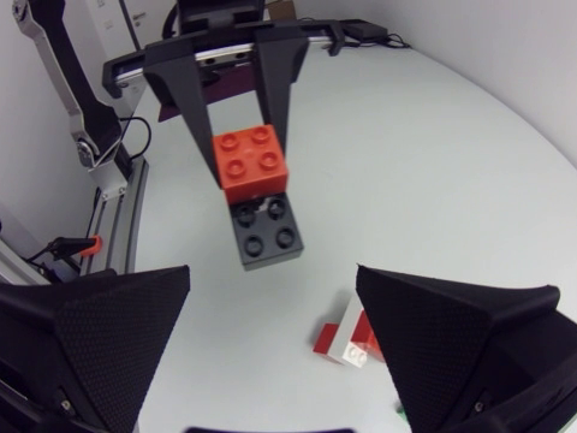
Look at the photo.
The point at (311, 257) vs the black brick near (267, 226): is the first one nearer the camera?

no

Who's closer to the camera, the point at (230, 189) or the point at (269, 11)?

point at (230, 189)

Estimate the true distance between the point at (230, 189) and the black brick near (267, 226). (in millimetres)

27

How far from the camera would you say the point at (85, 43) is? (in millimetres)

1551

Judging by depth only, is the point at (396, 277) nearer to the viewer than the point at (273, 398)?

yes

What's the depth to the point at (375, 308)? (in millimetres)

96

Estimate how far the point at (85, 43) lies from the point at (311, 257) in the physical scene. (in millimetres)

2686

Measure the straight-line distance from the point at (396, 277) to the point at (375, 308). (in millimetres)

19

